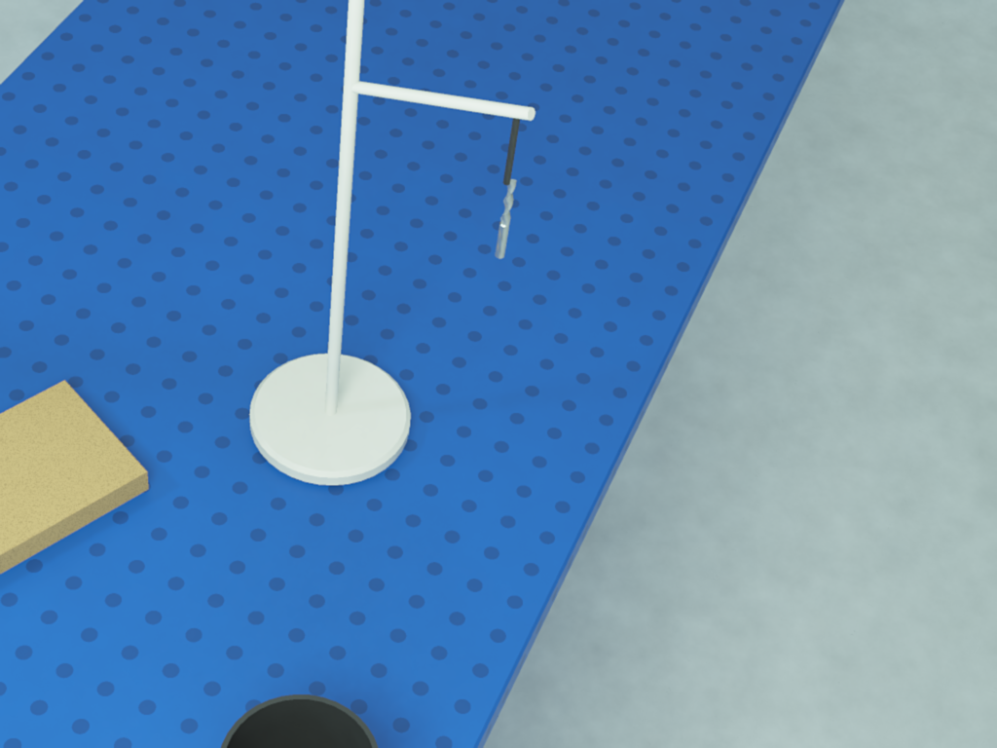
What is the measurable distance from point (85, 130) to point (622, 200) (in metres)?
0.417

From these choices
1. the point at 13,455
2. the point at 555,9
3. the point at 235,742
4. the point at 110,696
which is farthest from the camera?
the point at 555,9

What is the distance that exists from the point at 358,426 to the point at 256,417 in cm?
6.8

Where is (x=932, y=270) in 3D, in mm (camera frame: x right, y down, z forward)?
(553, -132, 2278)

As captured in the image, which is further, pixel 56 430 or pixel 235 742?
pixel 56 430

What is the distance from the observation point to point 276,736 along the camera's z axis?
98.8 centimetres

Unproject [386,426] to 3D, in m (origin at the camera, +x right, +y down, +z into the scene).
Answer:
(-0.075, 0.035, 1.198)

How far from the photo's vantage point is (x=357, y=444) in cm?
118.5

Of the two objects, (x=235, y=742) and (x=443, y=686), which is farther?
(x=443, y=686)

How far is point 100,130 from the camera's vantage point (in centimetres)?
137.4

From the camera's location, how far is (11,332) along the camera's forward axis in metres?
1.232

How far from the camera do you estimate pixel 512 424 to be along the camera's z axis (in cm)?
122.9

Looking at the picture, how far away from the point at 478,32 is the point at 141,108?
11.56 inches

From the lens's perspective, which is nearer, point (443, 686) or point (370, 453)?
point (443, 686)

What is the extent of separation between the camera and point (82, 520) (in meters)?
1.129

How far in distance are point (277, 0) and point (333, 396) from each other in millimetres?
462

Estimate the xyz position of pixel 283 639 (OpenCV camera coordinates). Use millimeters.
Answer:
(-132, 163, 1098)

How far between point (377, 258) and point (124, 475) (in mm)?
276

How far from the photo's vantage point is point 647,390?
1263 millimetres

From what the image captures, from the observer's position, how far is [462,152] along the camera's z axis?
4.601 ft

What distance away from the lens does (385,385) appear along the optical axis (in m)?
1.221

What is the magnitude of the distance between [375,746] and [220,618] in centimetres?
19.2

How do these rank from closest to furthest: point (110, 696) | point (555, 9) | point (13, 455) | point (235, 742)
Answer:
point (235, 742) < point (110, 696) < point (13, 455) < point (555, 9)
